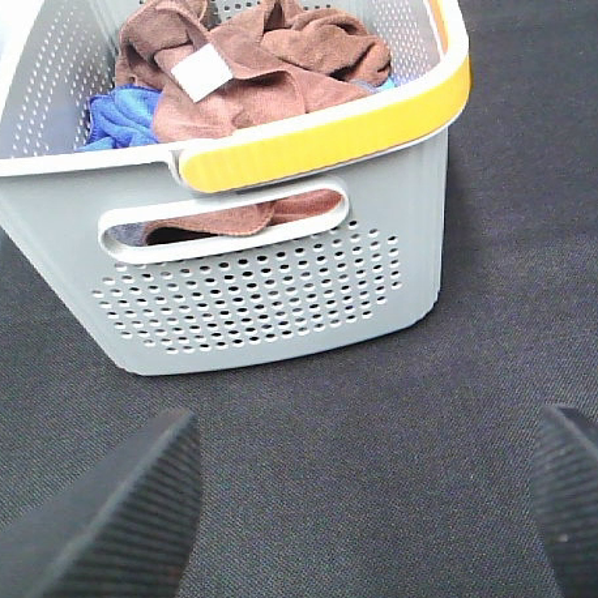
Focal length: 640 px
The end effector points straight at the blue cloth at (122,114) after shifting 17.6 cm to the left and 2.0 cm up.
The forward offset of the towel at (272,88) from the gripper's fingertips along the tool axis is 37.5 cm.
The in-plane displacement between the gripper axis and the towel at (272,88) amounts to 6.0 cm to the left and 4.0 cm up.
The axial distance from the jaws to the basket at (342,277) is 25.0 cm.
